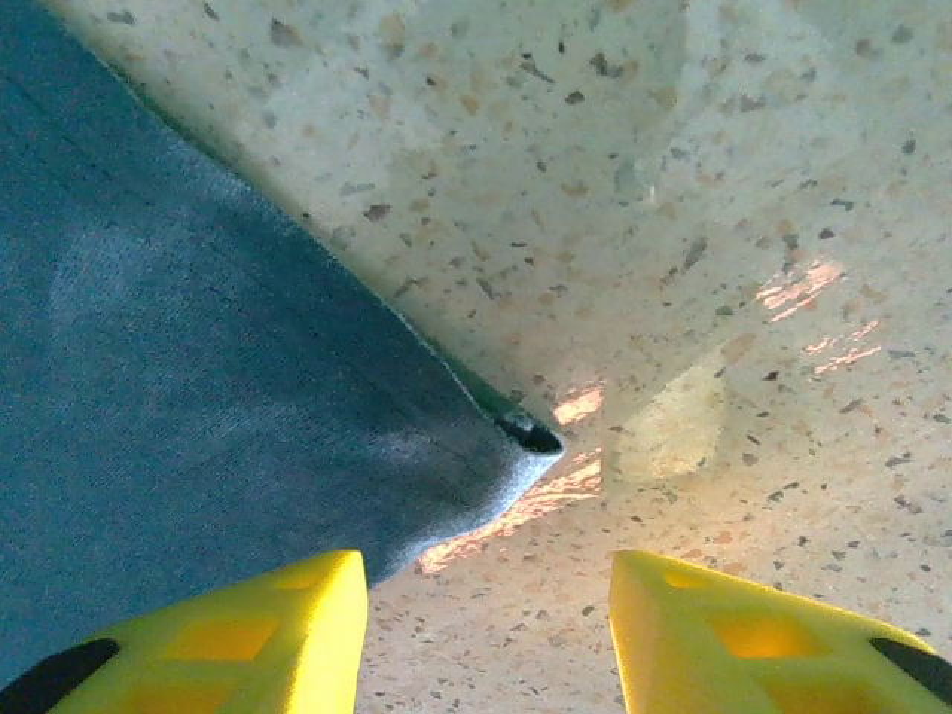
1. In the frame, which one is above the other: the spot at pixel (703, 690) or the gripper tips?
the gripper tips
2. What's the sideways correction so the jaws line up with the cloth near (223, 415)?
left 4.4 centimeters
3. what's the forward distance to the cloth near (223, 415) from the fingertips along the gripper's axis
1.5 centimeters
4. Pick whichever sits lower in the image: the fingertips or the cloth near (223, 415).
the fingertips
